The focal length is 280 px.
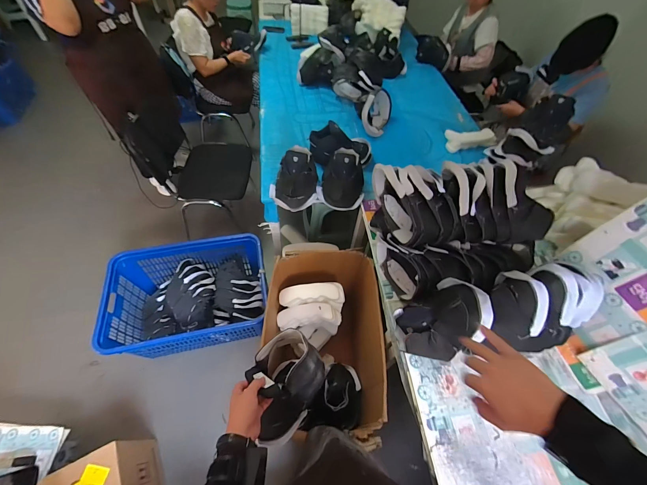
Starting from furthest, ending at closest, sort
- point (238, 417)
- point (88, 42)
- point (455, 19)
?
1. point (455, 19)
2. point (88, 42)
3. point (238, 417)

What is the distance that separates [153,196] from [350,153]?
1622mm

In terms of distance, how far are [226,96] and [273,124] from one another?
890mm

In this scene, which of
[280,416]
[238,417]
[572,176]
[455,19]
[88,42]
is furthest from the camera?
[455,19]

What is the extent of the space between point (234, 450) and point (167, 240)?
6.091ft

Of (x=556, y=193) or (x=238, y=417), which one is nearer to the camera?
(x=238, y=417)

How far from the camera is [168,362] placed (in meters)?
1.601

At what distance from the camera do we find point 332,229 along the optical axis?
5.988 feet

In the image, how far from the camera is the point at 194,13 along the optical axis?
5.952 ft

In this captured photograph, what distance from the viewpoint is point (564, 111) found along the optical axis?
111.2 cm

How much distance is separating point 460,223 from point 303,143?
87.4cm

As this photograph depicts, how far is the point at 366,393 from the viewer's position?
4.165 feet

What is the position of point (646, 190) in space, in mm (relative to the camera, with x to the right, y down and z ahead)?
(1089, -177, 960)

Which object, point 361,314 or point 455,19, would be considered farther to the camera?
point 455,19

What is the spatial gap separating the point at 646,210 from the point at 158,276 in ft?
6.390

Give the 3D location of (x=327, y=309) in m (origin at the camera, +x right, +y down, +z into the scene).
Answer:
(0.019, 0.308, 1.307)

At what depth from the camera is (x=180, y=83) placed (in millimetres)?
2118

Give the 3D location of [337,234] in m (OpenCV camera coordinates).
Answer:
(0.087, -0.054, 1.818)

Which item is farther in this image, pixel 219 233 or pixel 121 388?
pixel 219 233

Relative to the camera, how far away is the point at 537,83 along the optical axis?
1.611 m

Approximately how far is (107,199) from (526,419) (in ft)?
8.020

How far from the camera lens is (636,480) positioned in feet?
1.049

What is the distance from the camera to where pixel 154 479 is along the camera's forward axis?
1.173 meters
